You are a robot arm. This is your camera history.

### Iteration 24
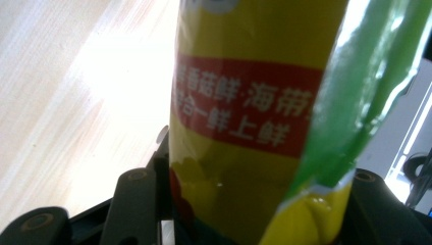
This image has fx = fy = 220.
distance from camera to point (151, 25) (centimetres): 28.7

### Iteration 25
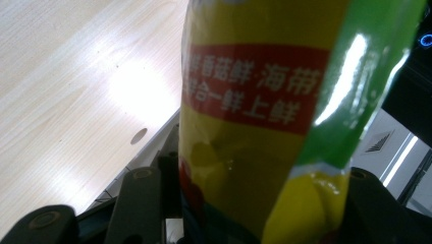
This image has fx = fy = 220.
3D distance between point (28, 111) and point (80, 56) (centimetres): 7.8
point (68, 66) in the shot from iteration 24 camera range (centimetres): 20.1
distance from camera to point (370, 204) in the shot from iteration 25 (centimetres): 6.1
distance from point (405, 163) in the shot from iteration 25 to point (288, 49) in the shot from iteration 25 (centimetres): 275.4
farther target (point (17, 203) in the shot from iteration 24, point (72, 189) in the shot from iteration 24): point (72, 189) in the shot from iteration 24
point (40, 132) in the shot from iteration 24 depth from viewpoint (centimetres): 20.6
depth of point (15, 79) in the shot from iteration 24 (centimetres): 16.4
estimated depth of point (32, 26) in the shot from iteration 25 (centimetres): 17.4
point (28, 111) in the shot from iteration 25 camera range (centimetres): 22.9
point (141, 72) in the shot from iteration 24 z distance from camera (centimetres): 32.2
